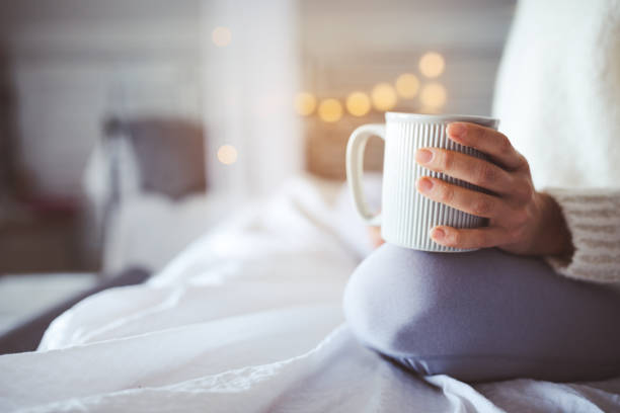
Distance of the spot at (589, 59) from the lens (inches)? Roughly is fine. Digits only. 17
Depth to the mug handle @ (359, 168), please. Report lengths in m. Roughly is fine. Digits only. 0.36
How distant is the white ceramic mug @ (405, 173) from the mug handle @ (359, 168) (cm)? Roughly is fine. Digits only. 7
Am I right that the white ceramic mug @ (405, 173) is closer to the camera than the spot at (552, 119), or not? Yes
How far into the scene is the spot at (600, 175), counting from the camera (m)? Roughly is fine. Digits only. 0.43
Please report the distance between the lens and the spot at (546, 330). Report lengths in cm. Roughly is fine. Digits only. 32
